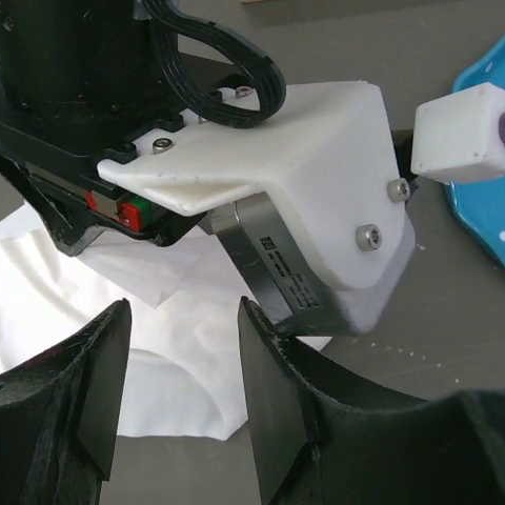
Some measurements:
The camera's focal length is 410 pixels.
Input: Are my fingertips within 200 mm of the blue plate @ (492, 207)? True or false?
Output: False.
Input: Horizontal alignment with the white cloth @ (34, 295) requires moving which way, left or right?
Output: left
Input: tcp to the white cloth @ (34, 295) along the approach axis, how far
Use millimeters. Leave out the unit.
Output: 100
